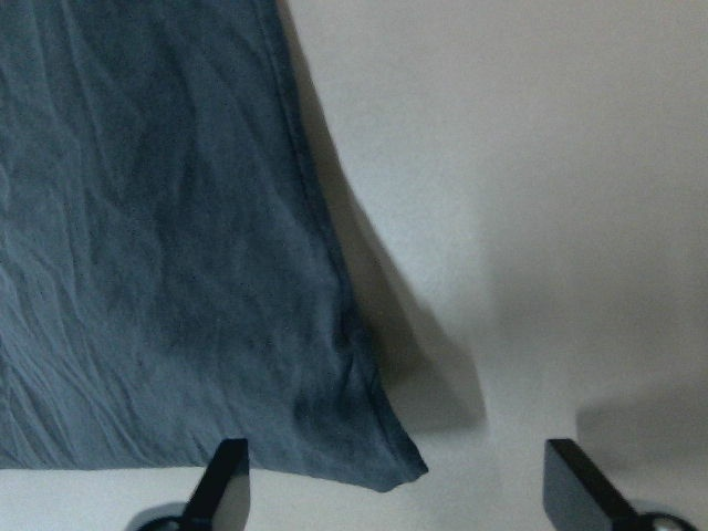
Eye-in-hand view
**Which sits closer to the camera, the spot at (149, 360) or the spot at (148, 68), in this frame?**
the spot at (148, 68)

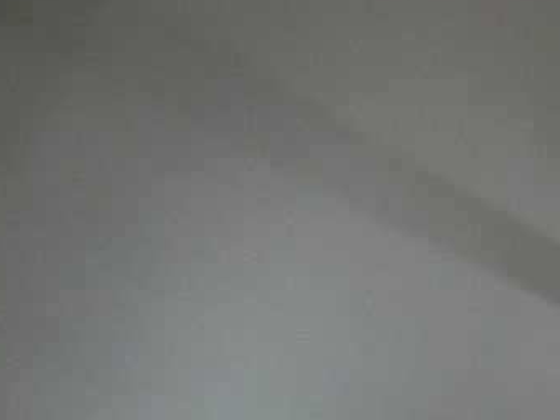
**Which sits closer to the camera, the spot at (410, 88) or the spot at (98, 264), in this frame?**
the spot at (98, 264)

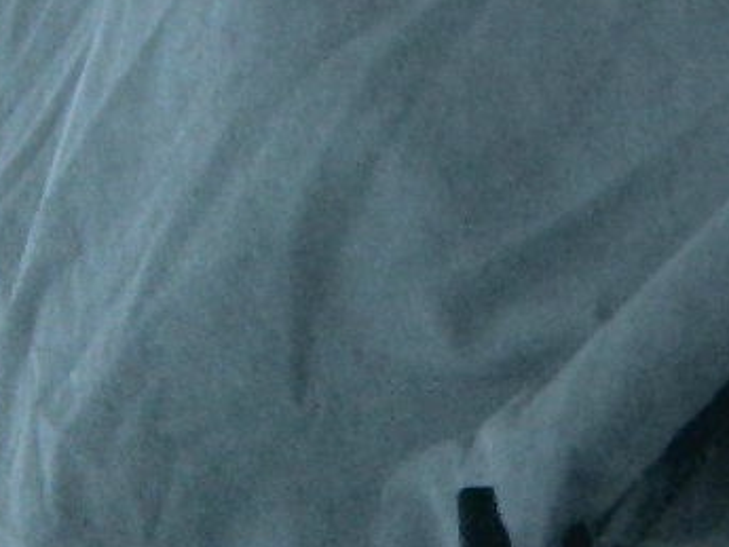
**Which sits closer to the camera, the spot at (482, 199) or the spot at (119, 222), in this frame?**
the spot at (482, 199)

